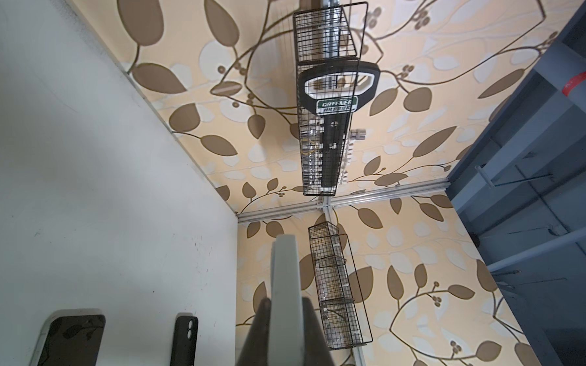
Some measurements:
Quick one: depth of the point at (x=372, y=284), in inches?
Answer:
32.5 in
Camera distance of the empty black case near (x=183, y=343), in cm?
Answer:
45.6 cm
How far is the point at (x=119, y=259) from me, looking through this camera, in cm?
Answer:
34.1 cm
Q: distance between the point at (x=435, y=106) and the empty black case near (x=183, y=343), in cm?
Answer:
85.4 cm
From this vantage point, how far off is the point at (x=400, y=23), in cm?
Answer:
45.8 cm
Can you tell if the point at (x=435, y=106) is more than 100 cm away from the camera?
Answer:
nope
